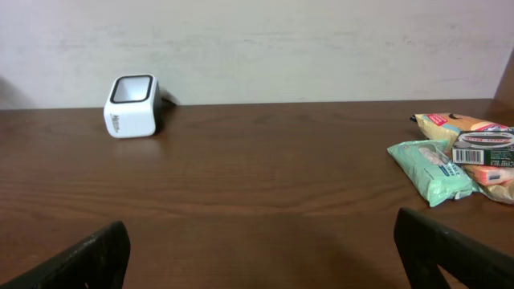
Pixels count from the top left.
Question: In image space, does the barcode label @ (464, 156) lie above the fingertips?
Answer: Yes

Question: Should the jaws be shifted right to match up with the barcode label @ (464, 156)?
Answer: Yes

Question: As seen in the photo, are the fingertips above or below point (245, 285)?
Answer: Above

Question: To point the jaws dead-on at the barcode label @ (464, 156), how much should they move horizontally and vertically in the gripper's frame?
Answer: Right 0.265 m / down 0.080 m

